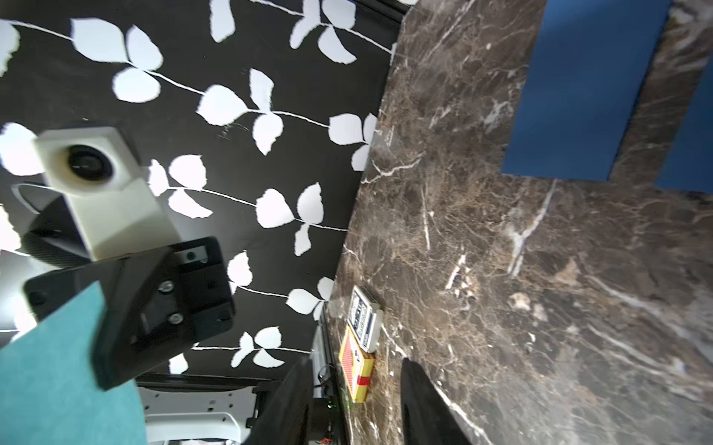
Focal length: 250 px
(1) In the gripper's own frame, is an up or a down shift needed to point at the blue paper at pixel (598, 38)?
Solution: up
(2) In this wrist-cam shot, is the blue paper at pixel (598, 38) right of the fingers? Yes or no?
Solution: yes
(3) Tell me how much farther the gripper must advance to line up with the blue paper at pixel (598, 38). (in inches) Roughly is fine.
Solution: 5
